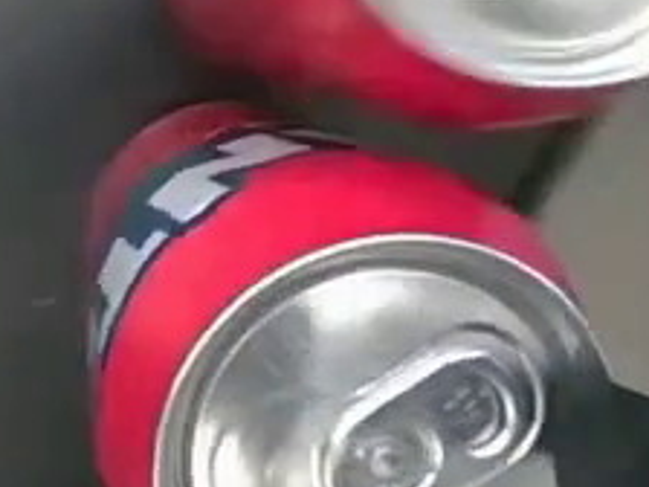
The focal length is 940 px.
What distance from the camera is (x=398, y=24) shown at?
105 millimetres

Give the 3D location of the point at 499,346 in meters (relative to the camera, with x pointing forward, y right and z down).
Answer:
(0.112, 0.019, 0.012)

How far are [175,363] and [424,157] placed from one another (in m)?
0.150

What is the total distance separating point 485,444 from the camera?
11.3 centimetres

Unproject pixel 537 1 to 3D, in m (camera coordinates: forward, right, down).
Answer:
(0.108, 0.022, -0.026)

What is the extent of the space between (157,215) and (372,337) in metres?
0.039

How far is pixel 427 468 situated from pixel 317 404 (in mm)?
14

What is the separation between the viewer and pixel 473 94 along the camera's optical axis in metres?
0.117

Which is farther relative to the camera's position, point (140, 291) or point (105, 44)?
point (105, 44)

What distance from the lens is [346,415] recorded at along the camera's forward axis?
108mm

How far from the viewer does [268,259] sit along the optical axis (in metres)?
0.107

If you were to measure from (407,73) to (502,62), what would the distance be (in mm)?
12

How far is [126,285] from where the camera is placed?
12.2 centimetres

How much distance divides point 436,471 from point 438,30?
0.160 feet

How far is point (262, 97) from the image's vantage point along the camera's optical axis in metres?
0.230

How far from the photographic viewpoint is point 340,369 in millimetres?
109

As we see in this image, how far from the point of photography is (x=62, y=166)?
21.9 cm

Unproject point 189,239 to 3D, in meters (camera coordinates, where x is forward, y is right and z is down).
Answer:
(0.117, -0.017, -0.001)

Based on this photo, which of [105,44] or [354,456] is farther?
[105,44]
